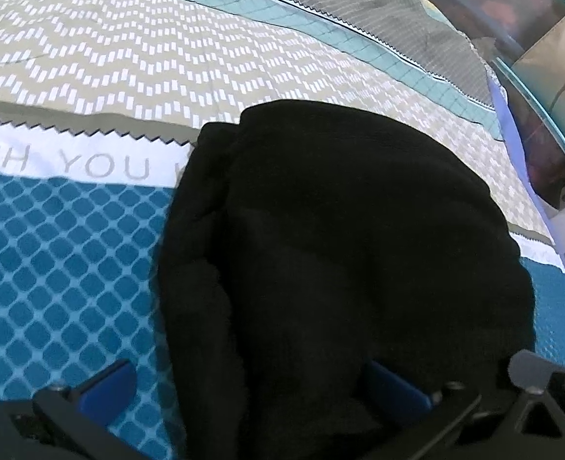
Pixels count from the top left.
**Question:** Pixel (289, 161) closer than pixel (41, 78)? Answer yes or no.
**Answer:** Yes.

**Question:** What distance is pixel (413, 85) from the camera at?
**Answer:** Approximately 56.9 cm.

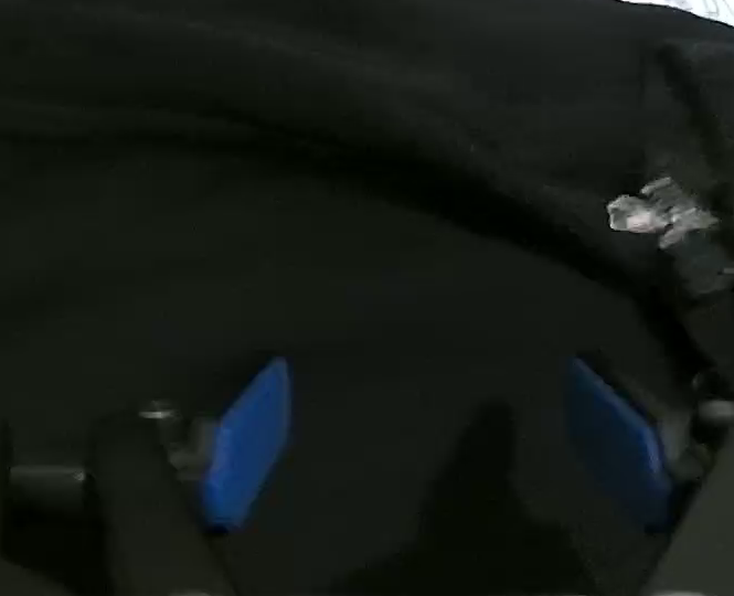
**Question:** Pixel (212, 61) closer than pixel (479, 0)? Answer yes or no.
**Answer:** Yes.

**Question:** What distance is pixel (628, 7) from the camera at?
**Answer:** Approximately 22.3 cm.

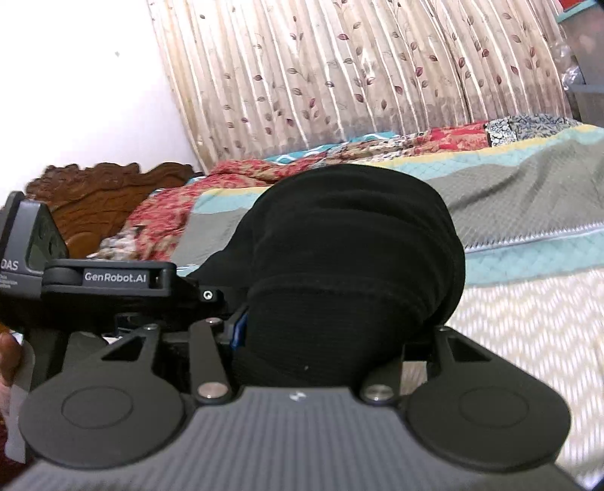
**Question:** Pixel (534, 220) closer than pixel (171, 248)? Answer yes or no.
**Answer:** Yes.

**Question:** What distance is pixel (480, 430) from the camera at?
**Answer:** Approximately 3.7 cm.

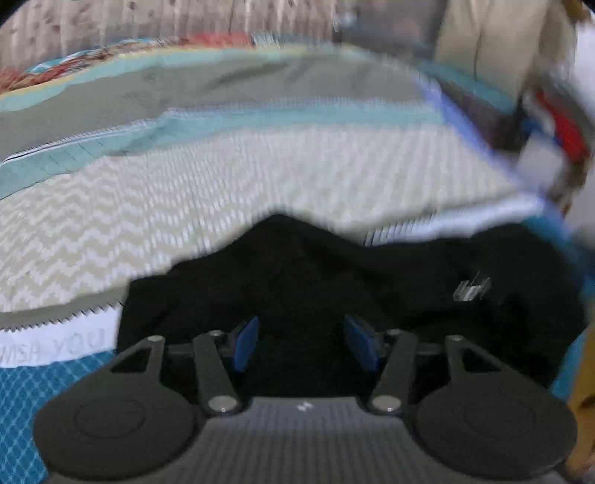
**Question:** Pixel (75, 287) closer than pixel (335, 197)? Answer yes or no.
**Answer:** Yes.

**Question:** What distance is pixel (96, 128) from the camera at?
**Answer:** Approximately 34.0 cm.

